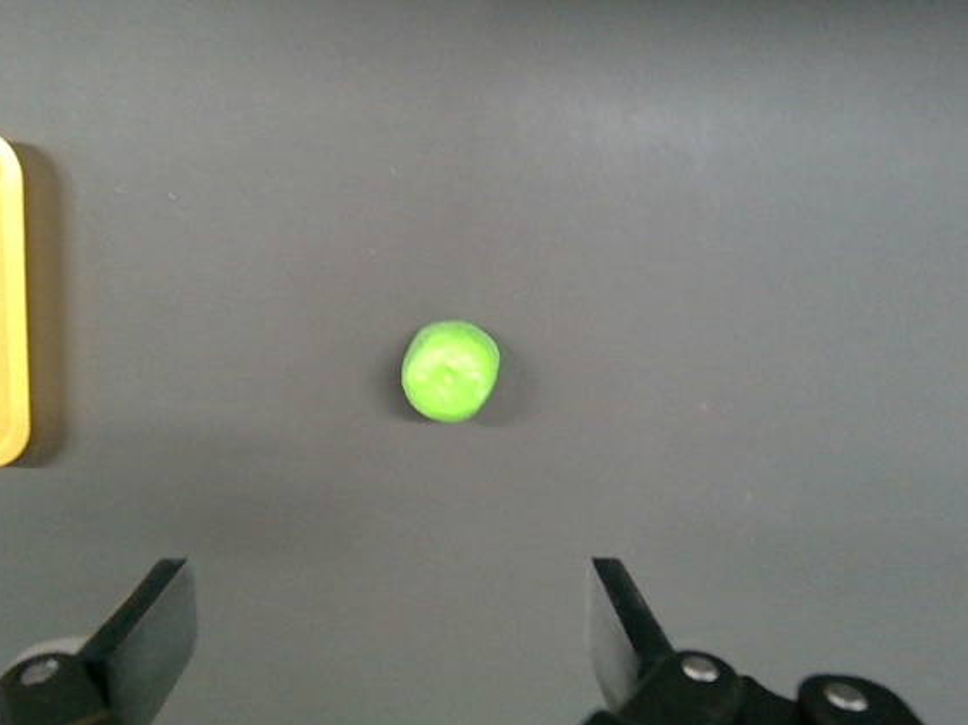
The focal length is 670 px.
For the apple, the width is 6.8 cm.
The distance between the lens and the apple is 46.2 cm.
